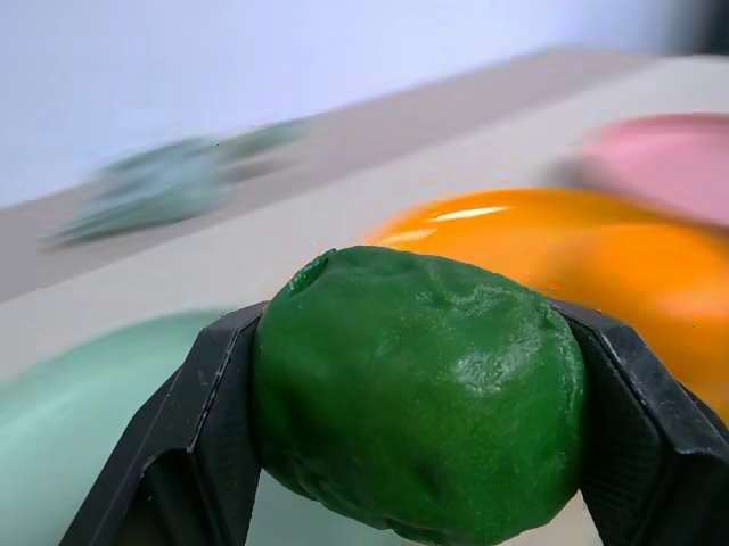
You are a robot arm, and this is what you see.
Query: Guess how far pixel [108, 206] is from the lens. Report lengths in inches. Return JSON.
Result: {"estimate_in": 15.4}
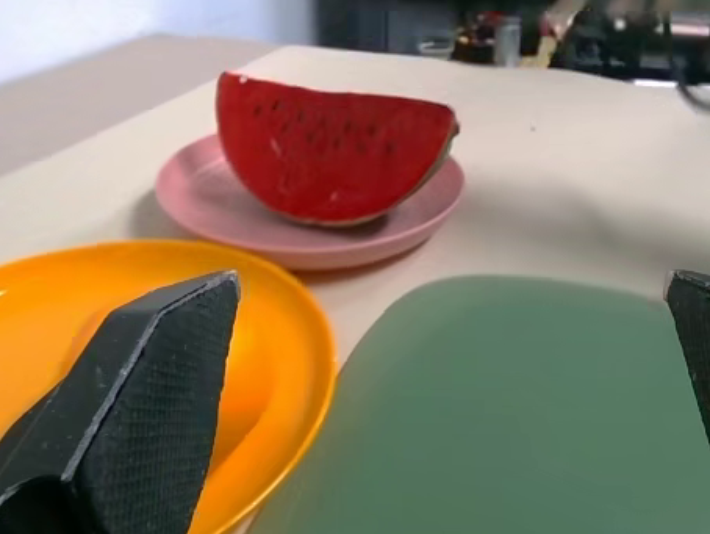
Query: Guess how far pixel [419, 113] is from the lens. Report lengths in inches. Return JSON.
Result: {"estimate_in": 13.4}
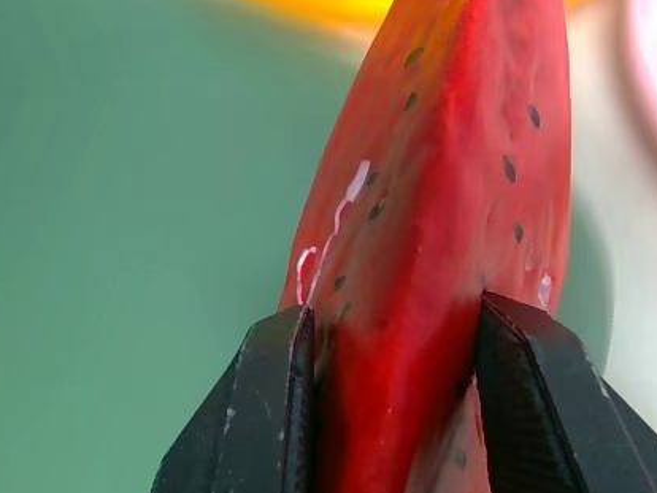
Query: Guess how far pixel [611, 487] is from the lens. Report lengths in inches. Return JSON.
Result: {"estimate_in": 2.3}
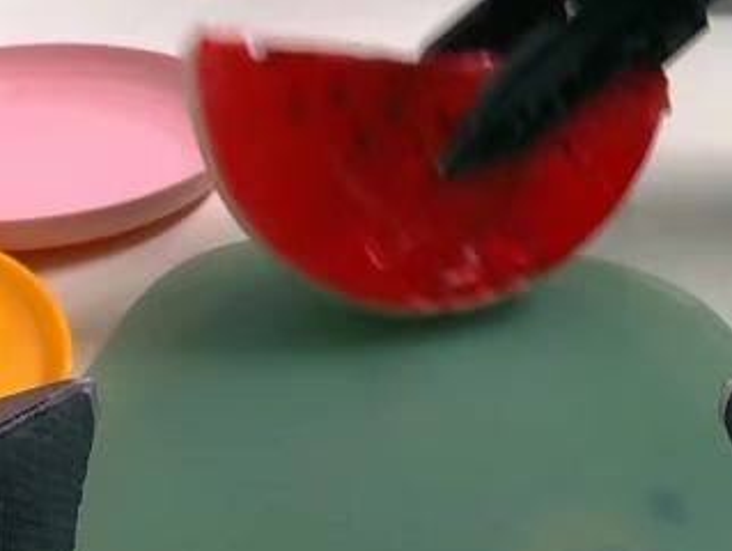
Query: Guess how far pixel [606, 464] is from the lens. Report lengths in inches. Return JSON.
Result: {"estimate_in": 9.9}
